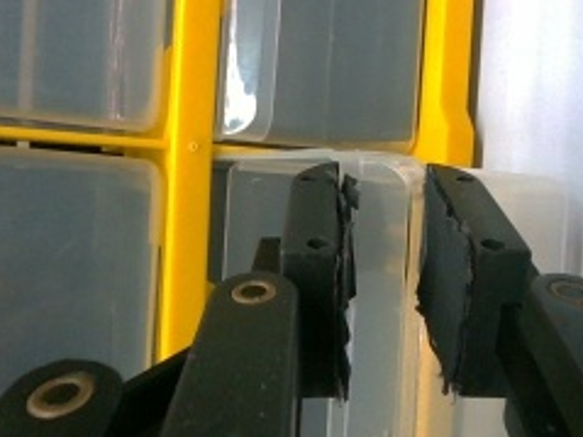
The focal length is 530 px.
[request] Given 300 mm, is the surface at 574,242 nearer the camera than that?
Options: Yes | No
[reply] Yes
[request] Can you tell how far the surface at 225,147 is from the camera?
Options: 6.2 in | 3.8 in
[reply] 6.2 in
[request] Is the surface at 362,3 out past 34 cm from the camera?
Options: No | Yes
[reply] No
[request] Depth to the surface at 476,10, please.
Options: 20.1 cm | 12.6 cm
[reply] 20.1 cm
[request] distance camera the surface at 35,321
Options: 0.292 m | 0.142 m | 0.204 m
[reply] 0.142 m
